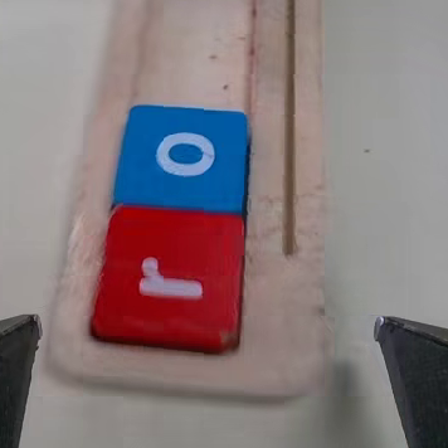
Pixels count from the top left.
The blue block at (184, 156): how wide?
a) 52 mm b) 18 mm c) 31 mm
c)
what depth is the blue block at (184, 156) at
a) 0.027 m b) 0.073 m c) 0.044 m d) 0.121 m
d)
